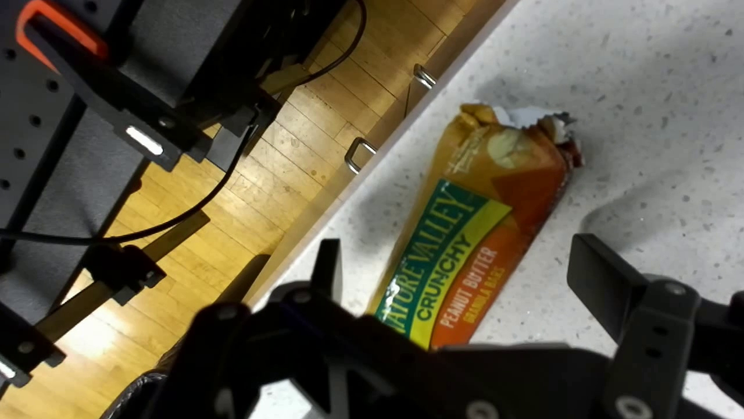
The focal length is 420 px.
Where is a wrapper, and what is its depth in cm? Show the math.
Pixel: (499, 174)
Opposite edges: (422, 185), (527, 250)
Size in pixels = √((527 − 422)² + (250 − 185)²) = 123 px
Physical size ≈ 4.0 cm
Distance = focal length × physical size ÷ size in pixels = 420 × 4.0 ÷ 123 = 13.7 cm
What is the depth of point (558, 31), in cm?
13.9
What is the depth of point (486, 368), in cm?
8.8
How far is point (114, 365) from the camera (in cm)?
141.5
